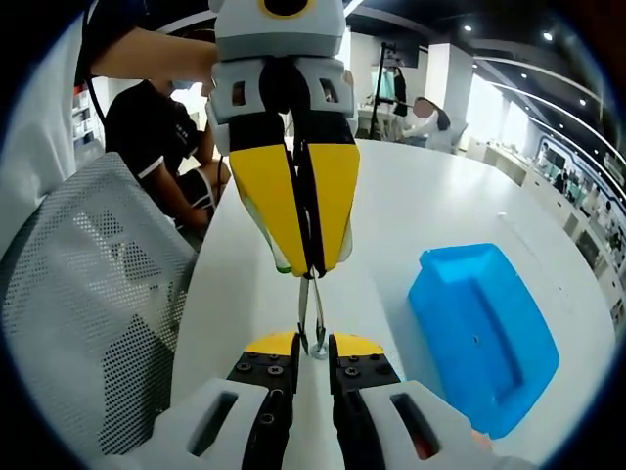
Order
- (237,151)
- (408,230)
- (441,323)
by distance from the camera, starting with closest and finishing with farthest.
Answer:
(237,151)
(441,323)
(408,230)

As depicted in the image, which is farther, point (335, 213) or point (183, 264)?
point (183, 264)

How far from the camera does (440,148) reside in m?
1.771

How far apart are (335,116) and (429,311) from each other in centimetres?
15.7

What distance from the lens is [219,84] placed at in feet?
0.248

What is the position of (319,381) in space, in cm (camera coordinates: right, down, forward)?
(0.3, 10.2, 12.4)

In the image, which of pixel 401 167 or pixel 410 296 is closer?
pixel 410 296

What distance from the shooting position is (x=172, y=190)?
1.776 feet

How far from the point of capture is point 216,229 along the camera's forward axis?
0.246 m

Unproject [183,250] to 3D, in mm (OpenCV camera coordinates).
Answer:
(-146, 12, 197)

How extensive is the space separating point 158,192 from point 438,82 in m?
4.457

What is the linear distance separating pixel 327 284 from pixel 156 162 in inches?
22.52

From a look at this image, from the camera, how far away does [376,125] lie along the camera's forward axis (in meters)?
1.927

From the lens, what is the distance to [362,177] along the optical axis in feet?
1.253

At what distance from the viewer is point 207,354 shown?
0.425 feet

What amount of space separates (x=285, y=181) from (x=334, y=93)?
0.060 metres

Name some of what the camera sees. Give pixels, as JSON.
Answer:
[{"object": "tweezers", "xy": [304, 304]}, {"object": "small ring", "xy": [318, 351]}]

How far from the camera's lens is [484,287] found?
17.6 cm
